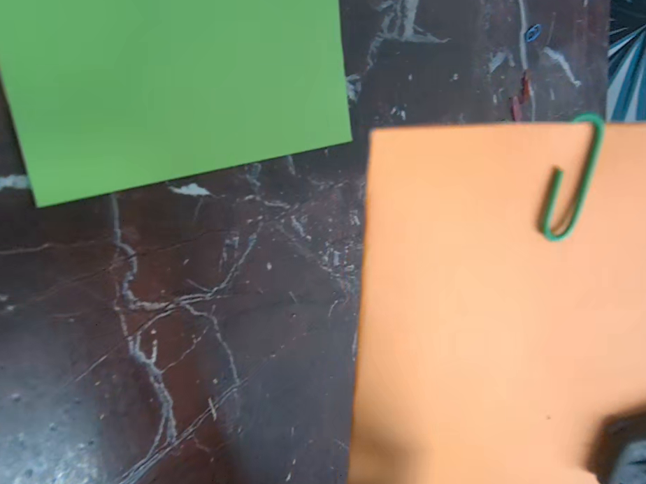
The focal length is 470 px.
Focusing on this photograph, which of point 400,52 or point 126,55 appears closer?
point 126,55

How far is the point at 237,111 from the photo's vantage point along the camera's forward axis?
7.18 inches

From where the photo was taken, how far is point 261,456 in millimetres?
200

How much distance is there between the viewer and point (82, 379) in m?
0.142

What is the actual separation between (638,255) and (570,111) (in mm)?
483

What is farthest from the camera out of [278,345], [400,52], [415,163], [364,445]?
[400,52]

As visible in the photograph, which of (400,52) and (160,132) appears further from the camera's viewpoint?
(400,52)

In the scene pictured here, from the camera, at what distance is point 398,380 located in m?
0.096

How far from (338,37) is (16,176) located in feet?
0.504

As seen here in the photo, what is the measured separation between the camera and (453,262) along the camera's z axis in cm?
8.8

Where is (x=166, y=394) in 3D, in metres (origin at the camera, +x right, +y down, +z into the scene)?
(-0.056, 0.052, 0.165)

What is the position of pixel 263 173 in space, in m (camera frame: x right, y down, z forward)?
(-0.025, -0.026, 0.195)

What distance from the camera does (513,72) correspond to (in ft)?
1.278

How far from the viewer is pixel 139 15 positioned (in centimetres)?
15.1

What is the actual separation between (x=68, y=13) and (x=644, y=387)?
0.174 m

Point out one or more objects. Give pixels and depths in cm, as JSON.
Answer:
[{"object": "green paperclip", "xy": [570, 182], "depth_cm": 8.7}]

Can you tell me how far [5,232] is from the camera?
0.412 feet

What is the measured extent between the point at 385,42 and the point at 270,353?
0.163 meters
